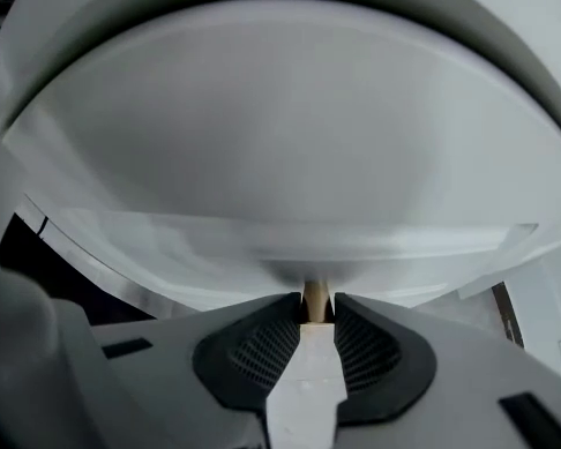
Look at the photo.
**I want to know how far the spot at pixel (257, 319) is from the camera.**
Approx. 7.9 centimeters.

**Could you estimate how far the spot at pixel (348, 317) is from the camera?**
Approx. 8.8 centimeters.

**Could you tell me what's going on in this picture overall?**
A gripper with black ridged pads has its fingers on either side of a small golden-brown knob. Behind it is a broad, smooth white surface that looks strongly curved in this wide-angle view. There is a dark area at the left edge, and more pale surfaces show on the right.

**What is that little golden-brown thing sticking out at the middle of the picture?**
A small knob or handle

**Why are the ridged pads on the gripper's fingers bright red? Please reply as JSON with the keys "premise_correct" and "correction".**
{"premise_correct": false, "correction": "The ridged pads on the gripper's fingers are black, not bright red."}

